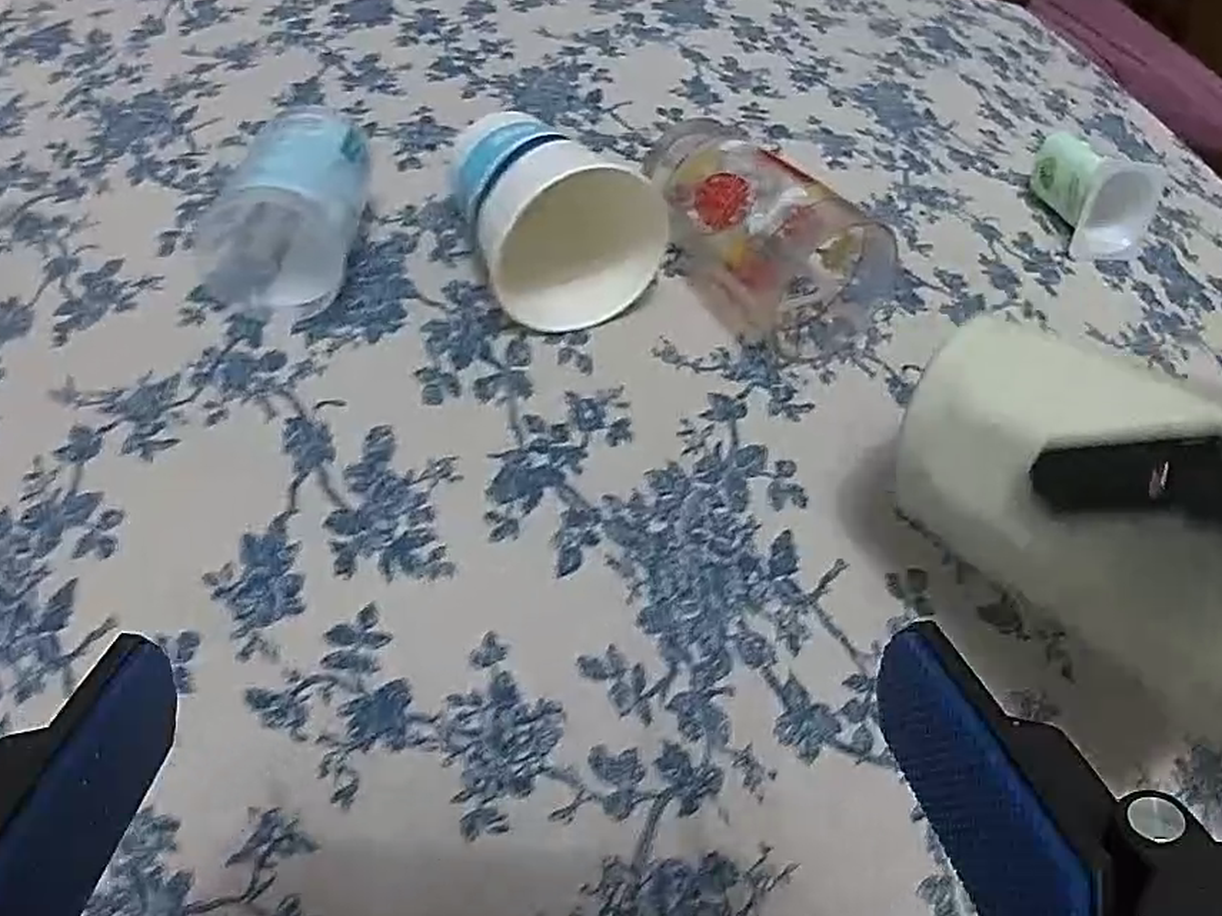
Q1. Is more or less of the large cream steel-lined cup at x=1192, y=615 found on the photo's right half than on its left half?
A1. more

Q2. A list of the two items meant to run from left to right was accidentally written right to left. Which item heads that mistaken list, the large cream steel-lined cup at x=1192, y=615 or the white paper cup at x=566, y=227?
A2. the large cream steel-lined cup

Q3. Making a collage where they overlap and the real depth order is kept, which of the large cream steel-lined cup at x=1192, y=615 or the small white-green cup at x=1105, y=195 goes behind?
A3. the small white-green cup

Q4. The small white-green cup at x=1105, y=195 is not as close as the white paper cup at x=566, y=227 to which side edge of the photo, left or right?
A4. left

